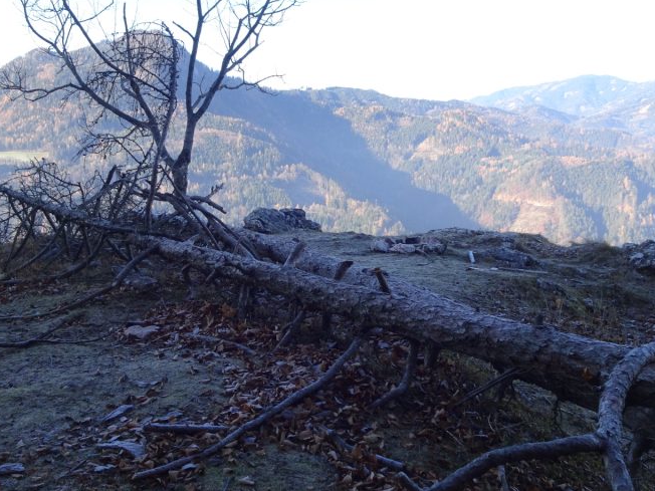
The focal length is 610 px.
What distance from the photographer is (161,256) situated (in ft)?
27.9

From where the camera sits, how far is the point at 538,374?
445 centimetres

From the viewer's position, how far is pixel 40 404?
5194mm

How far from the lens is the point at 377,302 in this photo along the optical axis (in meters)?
5.42

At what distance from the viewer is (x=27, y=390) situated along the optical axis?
215 inches

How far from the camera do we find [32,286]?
9.06 m

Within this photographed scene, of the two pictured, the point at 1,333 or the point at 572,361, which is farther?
the point at 1,333

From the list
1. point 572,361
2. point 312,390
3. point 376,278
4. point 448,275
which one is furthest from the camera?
point 448,275

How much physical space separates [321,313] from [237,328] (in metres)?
1.03

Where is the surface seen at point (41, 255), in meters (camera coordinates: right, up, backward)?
(-4.78, -0.17, -10.00)

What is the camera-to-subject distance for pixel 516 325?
4.64 meters

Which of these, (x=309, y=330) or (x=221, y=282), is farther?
(x=221, y=282)

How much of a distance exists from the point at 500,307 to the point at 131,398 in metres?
6.64

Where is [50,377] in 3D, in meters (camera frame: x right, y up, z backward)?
(-2.65, -1.26, -5.75)

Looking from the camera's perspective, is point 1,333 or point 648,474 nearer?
point 648,474

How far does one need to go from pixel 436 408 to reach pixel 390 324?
0.78 meters

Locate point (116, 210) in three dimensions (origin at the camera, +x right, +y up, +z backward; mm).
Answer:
(-3260, 540, -9254)

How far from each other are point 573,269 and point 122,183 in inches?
409

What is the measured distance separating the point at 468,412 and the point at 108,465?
2873mm

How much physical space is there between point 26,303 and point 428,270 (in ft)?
23.8

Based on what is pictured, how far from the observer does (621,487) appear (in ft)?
8.89

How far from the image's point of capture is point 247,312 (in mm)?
7343

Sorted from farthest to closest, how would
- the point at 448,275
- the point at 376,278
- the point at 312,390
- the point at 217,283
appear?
the point at 448,275, the point at 217,283, the point at 376,278, the point at 312,390
